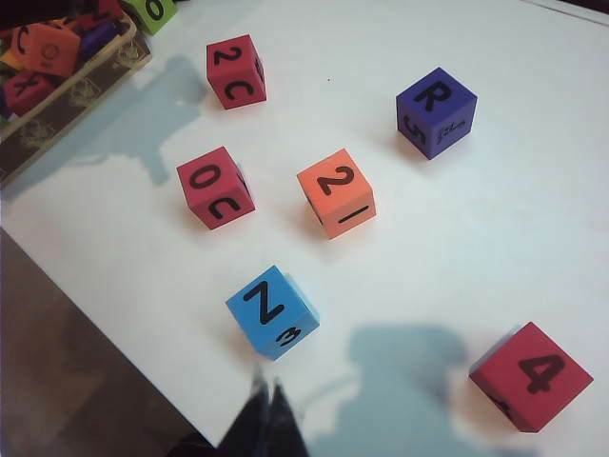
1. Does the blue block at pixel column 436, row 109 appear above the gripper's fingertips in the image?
yes
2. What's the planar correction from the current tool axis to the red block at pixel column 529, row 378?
14.9cm to the right, 15.1cm down
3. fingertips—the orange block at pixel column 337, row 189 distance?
28.6cm
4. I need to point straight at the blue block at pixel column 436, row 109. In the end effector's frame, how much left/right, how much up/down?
11.4cm to the right, 3.0cm down
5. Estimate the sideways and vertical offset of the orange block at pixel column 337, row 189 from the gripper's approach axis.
2.7cm to the right, 8.5cm down
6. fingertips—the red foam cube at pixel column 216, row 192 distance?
31.8cm
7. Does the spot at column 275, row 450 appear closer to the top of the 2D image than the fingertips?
no
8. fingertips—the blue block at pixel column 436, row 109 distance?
34.5cm
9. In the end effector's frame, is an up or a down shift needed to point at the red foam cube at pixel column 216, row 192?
down
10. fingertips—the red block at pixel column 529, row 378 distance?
25.0cm
